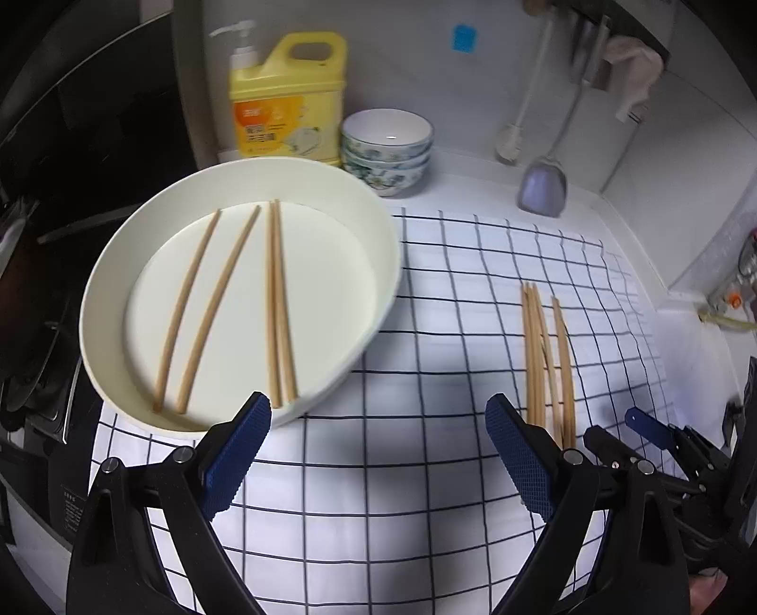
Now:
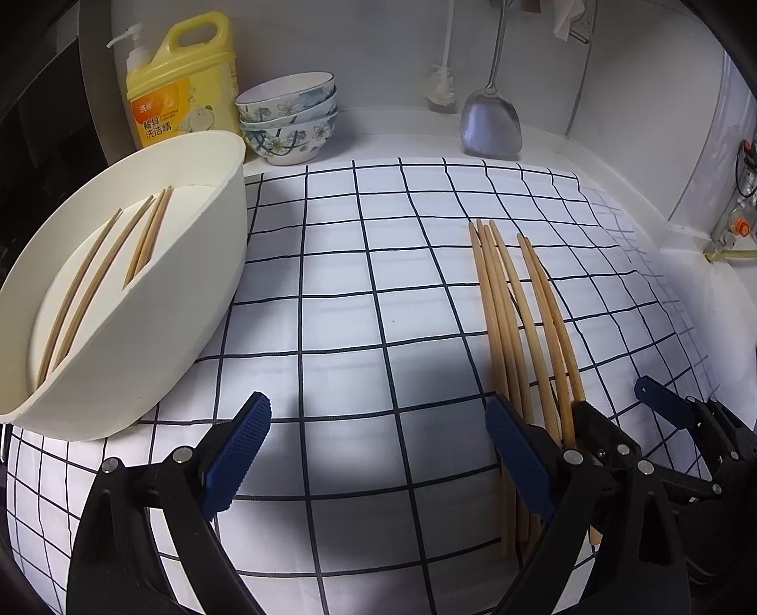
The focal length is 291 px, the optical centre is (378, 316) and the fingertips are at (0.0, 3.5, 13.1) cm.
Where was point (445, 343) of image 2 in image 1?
[502, 375]
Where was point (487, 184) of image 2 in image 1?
[535, 249]
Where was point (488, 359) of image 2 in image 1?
[525, 388]
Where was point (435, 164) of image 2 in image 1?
[501, 226]
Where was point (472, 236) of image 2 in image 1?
[522, 296]
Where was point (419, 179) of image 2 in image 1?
[489, 238]
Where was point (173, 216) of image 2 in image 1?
[294, 237]
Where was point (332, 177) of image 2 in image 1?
[424, 224]
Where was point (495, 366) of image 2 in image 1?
[528, 393]
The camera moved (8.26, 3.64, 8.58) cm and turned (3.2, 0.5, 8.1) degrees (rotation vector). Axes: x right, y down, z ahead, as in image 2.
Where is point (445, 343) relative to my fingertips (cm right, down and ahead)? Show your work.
Match in image 1: (502, 375)
Lens distortion: too large to triangulate
Depth ≈ 16.3 cm
Right of the camera = (x - centre x) × depth / focal length = (445 - 378) × 16.3 / 291 = 3.8 cm
Down from the camera = (y - centre y) × depth / focal length = (343 - 316) × 16.3 / 291 = 1.5 cm
From the fingertips = (right, down, depth) - fingertips = (3.8, 1.5, 16.3) - (0.0, 3.5, 13.1) = (3.8, -2.0, 3.2) cm
If I closed now, would that point be between the fingertips? no
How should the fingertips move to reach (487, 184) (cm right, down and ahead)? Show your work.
Match in image 1: (535, 249)
Lens distortion: large, but it mostly cancels out here
Without the rotation = (535, 249) rotated by (-3.2, -0.5, -8.1) degrees = (520, 245)
Shift in y = 245 - 184 = 61 px
Pixels from centre = 245 - 316 = -71 px
Depth = (focal length × move down - pixels from centre × move ahead) / shift = (291 × 3.64 - (-71) × 8.58) / 61 = (1059.24 - (-609.18)) / 61 = 1668.42 / 61 = 27.4 cm
Right of the camera ≈ 11.6 cm
Down from the camera ≈ -14.2 cm
From the fingertips = (right, down, depth) - fingertips = (11.6, -14.2, 27.4) - (0.0, 3.5, 13.1) = (11.6, -17.7, 14.3) cm
If I closed now, would that point be between the fingertips? no
